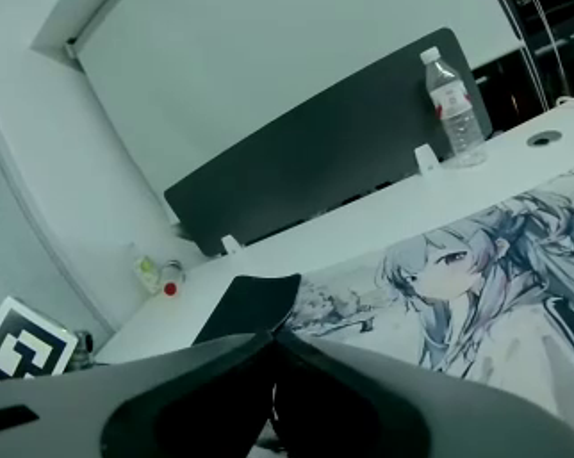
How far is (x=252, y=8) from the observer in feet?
1.938

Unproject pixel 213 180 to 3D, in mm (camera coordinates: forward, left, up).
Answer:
(655, 187, 120)

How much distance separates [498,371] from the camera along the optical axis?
0.168m

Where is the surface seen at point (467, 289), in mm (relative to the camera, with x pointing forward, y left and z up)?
(250, -186, -66)

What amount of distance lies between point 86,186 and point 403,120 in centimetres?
92.8

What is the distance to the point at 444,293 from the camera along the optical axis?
26.5 centimetres

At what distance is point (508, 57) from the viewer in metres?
0.523

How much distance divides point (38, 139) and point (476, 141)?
1141mm

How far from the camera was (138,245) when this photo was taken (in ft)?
2.824

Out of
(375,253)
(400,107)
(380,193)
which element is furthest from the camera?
(380,193)

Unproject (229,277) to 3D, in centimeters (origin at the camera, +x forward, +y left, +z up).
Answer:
(62.6, 13.6, -11.5)

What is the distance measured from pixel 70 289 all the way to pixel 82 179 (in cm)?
35.5

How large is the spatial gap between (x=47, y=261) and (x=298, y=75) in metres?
0.872

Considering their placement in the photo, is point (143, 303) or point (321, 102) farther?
point (143, 303)

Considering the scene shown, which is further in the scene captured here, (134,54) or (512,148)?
(134,54)

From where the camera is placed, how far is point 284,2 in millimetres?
572

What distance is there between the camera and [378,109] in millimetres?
497

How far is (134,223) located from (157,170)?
208mm

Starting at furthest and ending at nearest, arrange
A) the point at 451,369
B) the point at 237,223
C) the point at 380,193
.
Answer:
1. the point at 237,223
2. the point at 380,193
3. the point at 451,369

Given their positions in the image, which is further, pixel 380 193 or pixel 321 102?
pixel 380 193

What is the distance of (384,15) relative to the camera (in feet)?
1.783

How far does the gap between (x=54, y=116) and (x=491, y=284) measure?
116.0 cm

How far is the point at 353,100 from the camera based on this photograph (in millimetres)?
498
